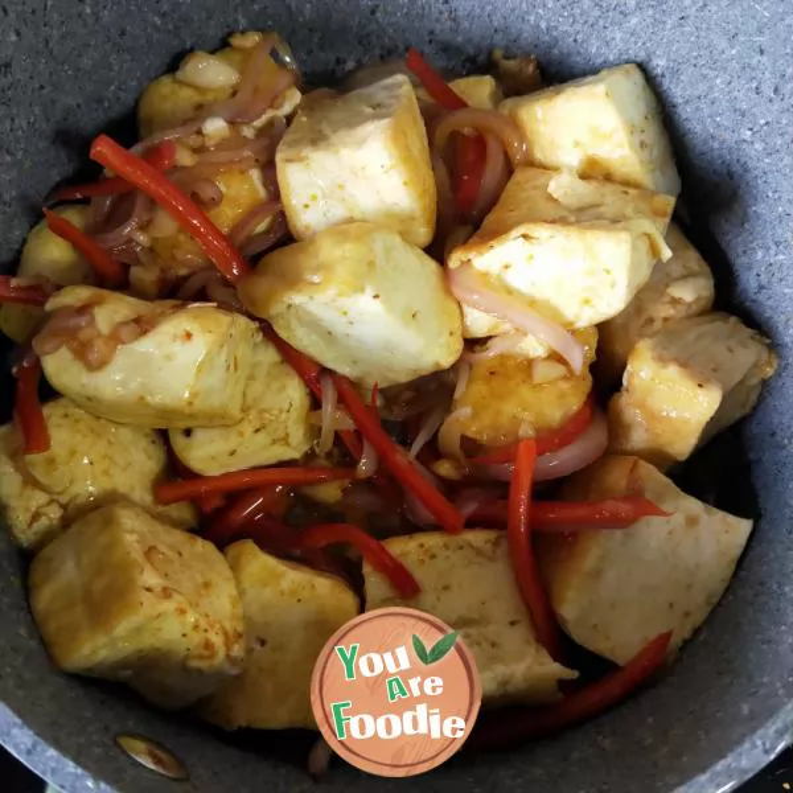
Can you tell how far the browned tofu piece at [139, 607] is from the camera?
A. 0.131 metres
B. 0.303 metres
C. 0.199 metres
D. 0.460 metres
B.
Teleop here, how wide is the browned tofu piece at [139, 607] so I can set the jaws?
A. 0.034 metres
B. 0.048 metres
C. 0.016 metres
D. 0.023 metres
A.
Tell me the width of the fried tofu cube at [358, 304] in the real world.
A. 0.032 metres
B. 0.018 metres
A.
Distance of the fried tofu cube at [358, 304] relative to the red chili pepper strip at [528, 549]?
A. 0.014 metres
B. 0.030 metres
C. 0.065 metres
C.
